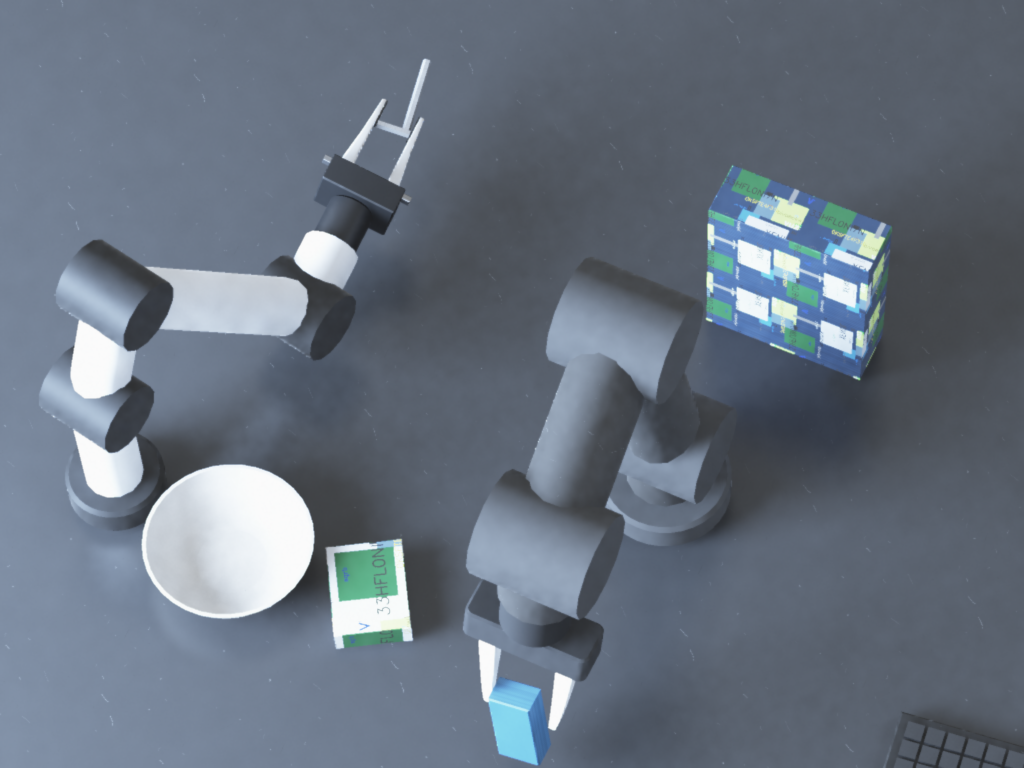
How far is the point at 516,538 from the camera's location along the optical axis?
11.556ft

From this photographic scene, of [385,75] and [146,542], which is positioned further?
[385,75]

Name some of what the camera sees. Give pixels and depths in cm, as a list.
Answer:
- box [368,594]: 391.8 cm
- bowl [228,541]: 397.6 cm

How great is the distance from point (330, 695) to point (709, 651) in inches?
13.90

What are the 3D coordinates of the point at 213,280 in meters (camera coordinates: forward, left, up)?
(3.865, 0.273, 0.095)

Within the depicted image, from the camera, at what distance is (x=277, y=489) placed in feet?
13.005

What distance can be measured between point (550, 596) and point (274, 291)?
0.549 m

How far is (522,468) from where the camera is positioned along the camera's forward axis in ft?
13.153

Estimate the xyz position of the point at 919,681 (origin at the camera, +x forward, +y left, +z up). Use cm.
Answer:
(388.7, -37.5, -27.4)

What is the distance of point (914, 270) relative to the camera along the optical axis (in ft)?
13.460

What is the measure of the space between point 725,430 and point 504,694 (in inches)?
13.08

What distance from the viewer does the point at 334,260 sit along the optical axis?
401.3 centimetres

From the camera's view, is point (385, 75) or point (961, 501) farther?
point (385, 75)

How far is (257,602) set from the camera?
3.932 meters

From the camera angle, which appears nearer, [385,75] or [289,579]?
[289,579]

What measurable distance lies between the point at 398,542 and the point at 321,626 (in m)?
0.106

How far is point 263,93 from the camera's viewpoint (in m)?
4.227

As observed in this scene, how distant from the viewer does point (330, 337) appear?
4.013 metres
